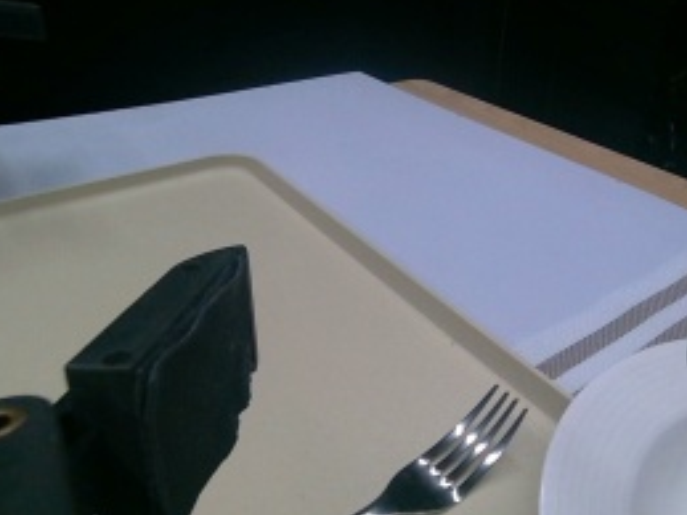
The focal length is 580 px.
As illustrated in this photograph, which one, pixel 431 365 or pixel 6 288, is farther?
pixel 6 288

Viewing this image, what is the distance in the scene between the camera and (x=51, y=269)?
0.360m

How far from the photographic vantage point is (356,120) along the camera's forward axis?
582 millimetres

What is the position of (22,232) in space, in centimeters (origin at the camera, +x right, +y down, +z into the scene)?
(-20.4, -1.7, 39.9)

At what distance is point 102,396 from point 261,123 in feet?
1.758

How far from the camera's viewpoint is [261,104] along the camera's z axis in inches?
24.58

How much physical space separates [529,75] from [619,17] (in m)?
0.296

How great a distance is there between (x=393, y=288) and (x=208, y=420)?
0.254m

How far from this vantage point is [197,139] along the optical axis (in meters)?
0.543

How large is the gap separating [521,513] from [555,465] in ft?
0.102

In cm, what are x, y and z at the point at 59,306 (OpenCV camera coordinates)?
(-14.9, 2.6, 32.9)

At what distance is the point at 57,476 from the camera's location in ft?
0.181

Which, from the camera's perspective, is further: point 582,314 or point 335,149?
point 335,149

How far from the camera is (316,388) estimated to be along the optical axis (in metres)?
0.269

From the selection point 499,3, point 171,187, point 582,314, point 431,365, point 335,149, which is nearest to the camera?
point 431,365

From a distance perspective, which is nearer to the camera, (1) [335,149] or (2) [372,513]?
(2) [372,513]

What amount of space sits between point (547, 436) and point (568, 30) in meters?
1.521

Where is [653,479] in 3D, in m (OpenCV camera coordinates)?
(0.111, 0.079, 0.194)

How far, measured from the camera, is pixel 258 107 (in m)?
0.619

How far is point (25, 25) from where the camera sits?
442 millimetres

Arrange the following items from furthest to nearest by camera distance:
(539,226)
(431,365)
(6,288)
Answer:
(539,226), (6,288), (431,365)

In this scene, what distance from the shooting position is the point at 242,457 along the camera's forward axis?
0.788 feet

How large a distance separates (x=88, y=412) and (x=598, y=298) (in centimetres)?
30.8
